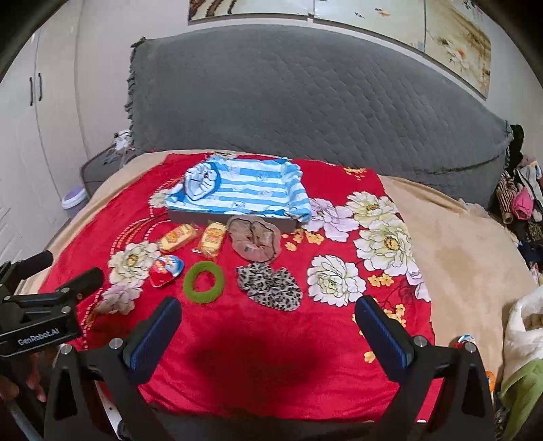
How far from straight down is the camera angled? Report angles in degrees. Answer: 51
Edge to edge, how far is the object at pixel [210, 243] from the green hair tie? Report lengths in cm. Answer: 2.4
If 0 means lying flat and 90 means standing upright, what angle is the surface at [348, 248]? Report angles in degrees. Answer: 0
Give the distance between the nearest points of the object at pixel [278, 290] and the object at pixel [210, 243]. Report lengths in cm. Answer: 8.4
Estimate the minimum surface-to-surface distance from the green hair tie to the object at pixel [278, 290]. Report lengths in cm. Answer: 3.0
